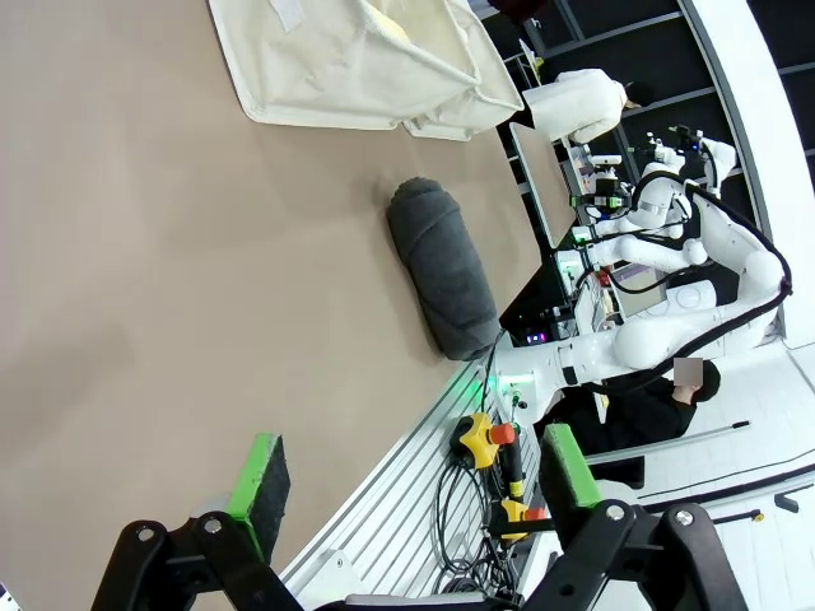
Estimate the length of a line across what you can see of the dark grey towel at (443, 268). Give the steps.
Actual span ≈ 7.6 cm
Edges: (413, 281), (477, 255)
Span in the image = √((477 - 413)² + (281 - 255)²) = 69 px
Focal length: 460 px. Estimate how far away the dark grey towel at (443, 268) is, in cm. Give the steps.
Distance from the camera = focal length × actual span / span in the image = 460 × 7.6 / 69 = 50.7 cm
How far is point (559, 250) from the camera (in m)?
2.09
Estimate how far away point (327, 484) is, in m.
0.33
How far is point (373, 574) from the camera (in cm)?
54.5
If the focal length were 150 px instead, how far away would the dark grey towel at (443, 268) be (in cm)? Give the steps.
Distance from the camera = focal length × actual span / span in the image = 150 × 7.6 / 69 = 16.5 cm
